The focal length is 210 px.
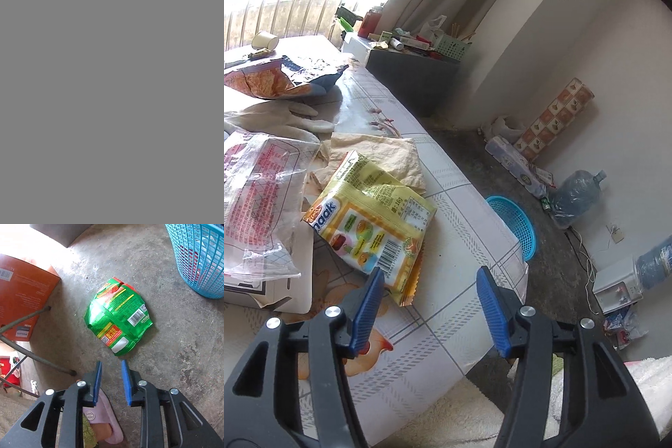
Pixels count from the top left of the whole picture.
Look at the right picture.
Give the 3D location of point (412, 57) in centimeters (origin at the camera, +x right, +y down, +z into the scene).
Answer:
(-14.3, -75.8, 73.6)

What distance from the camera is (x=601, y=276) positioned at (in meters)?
1.280

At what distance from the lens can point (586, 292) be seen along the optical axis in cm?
117.6

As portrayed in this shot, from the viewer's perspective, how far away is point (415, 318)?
150 millimetres

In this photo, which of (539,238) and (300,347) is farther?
(539,238)

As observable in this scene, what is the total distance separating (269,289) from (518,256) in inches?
9.56

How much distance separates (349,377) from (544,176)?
1520 millimetres

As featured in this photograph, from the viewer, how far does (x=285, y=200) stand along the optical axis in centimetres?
10.7

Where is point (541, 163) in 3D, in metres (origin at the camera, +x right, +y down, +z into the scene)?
(0.728, -0.467, 1.489)

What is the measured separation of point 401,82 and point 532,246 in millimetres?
935

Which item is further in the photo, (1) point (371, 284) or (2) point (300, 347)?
(1) point (371, 284)

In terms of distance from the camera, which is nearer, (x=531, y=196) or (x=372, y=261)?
(x=372, y=261)

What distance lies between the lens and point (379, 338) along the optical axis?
130mm

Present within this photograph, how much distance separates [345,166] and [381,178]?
0.032 m

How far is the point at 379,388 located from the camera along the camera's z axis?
0.109 m

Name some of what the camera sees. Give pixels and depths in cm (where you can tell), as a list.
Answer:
- table (458, 221): 22.1 cm
- clear printed bag (241, 207)
- torn orange packet (268, 78)

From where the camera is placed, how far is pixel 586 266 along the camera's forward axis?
132.8 cm

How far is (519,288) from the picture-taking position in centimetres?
22.0
